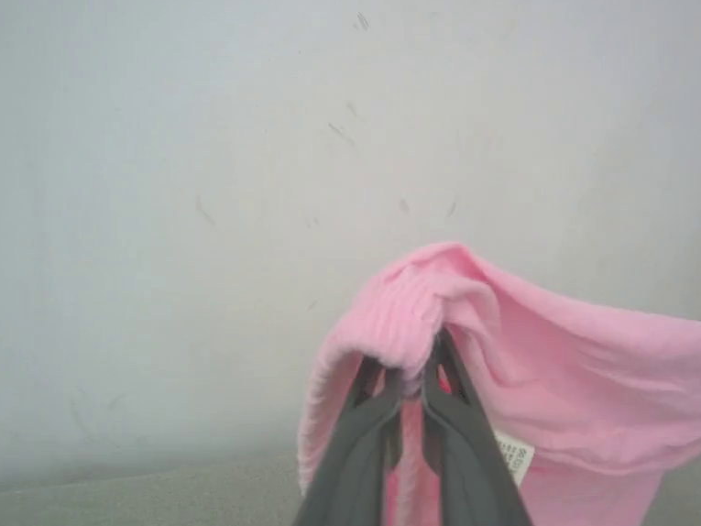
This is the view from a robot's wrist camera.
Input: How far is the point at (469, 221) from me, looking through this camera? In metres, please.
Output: 0.529 m
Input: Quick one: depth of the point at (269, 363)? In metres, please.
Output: 0.555 m
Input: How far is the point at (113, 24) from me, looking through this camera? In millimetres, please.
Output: 357 mm
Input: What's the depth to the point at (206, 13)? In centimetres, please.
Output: 36.8 cm
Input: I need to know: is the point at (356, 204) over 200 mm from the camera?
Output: Yes
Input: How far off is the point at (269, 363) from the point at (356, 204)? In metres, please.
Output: 0.218 m
